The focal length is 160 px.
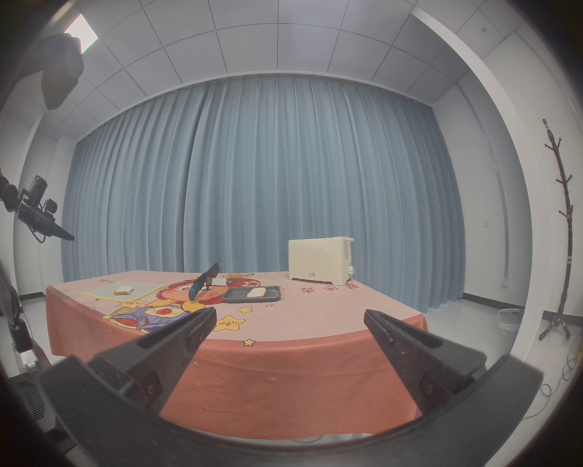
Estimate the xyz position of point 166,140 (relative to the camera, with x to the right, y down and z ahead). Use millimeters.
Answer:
(-1340, -1004, 1269)

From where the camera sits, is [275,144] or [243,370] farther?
[275,144]

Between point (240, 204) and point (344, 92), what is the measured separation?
1.730 m

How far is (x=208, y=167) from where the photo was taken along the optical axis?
126.0cm

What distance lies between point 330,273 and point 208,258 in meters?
1.096

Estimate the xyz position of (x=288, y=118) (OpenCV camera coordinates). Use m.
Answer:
(-0.032, -1.130, 1.354)

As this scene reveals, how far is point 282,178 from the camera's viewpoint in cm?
131.7

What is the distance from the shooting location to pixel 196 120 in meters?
1.281

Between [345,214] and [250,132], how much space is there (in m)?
1.168

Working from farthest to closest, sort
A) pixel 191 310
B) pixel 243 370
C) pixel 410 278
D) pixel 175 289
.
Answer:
pixel 410 278
pixel 175 289
pixel 191 310
pixel 243 370

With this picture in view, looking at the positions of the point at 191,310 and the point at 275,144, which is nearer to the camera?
the point at 191,310

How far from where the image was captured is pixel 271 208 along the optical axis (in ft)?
4.241

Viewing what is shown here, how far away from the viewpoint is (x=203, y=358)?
182 millimetres

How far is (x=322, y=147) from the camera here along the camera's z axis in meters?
1.358

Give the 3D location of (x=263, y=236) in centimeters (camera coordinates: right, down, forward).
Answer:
(-22.7, 2.7, 128.2)

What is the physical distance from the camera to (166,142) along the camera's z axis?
126.7cm

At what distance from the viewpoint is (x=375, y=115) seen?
1.413 m

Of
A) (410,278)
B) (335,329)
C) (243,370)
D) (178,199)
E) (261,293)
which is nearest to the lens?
(243,370)

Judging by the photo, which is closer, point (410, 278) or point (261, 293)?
point (261, 293)

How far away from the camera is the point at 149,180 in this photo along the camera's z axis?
122.5cm

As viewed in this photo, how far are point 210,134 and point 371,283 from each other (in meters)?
2.083

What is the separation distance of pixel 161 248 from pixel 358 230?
1803 millimetres

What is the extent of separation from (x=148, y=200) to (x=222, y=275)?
1.290m
